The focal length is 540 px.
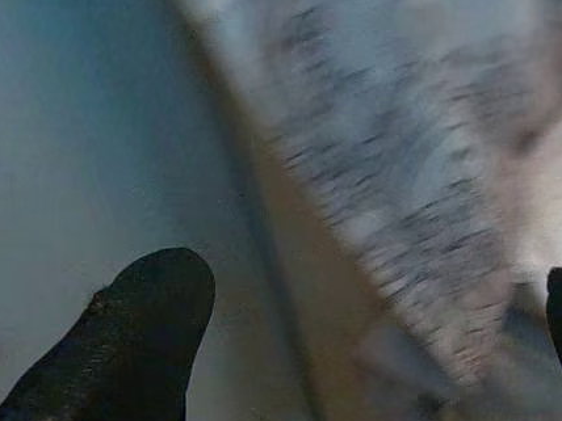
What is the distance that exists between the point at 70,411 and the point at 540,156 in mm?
406

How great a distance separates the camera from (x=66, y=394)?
0.063 meters

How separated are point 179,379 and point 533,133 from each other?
1.263 ft

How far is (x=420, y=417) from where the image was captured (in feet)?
1.512

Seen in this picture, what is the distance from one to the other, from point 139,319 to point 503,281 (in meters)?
0.297

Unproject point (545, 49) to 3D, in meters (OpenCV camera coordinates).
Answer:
(0.190, -0.116, 0.371)

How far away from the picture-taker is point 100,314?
76 millimetres

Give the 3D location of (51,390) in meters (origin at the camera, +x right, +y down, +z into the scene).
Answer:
(-0.026, 0.021, 0.063)

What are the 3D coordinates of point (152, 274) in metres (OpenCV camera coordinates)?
(-0.020, 0.010, 0.087)

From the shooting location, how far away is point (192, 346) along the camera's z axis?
0.090 m

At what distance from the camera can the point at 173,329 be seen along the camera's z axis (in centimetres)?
8.2

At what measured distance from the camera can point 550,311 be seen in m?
0.093

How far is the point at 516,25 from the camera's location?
333 mm

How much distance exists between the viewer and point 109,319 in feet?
0.244

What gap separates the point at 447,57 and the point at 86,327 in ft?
0.837

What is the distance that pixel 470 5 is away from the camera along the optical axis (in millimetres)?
292
